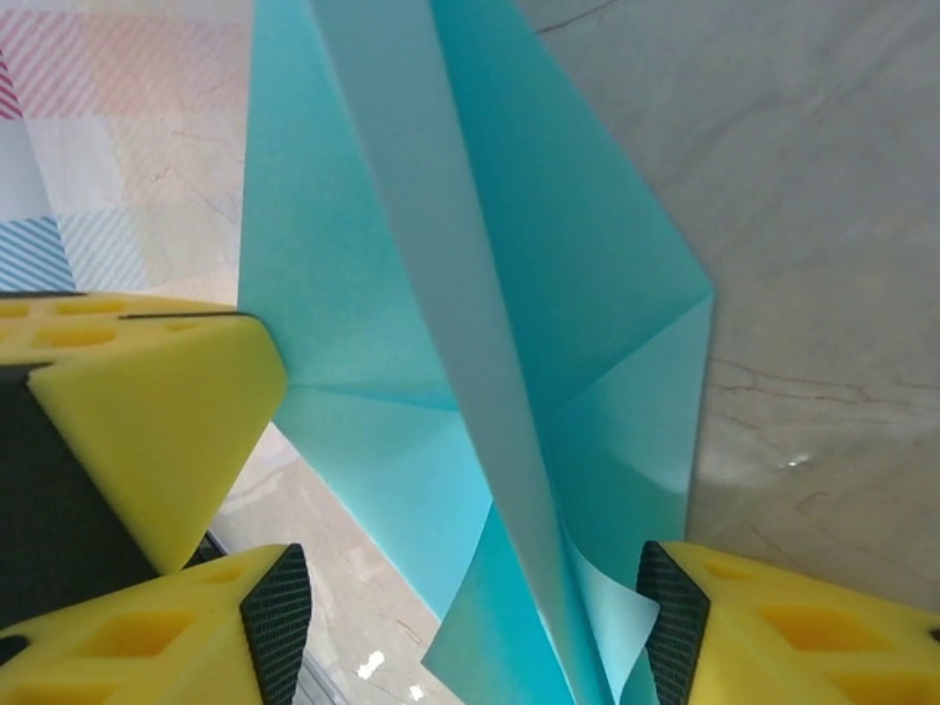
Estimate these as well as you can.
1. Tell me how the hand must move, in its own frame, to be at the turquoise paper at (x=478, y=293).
right: 0.1 cm, up: 4.0 cm and forward: 2.2 cm
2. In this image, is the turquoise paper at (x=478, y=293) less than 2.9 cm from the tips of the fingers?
no
